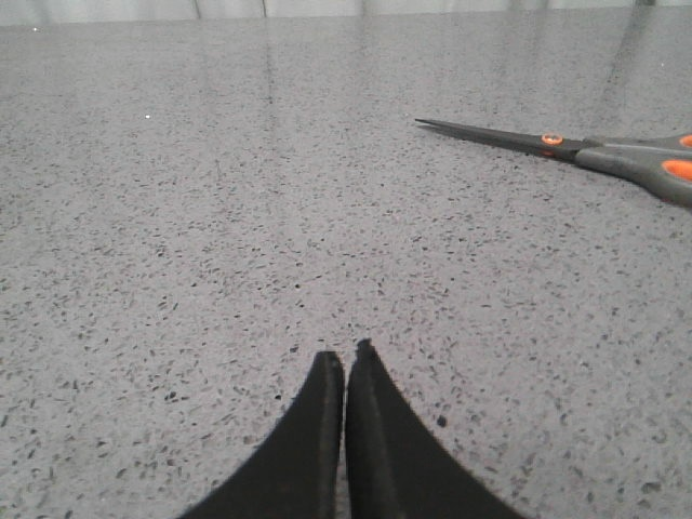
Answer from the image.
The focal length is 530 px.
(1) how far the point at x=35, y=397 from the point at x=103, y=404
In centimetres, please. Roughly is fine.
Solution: 2 cm
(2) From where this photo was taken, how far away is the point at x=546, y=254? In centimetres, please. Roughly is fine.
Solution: 22 cm
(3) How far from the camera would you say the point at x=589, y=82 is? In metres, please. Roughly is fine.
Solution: 0.39 m
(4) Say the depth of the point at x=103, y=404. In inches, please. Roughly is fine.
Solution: 6 in
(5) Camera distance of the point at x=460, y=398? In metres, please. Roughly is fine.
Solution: 0.16 m
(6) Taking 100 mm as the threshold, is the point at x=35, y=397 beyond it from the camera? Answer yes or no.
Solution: yes
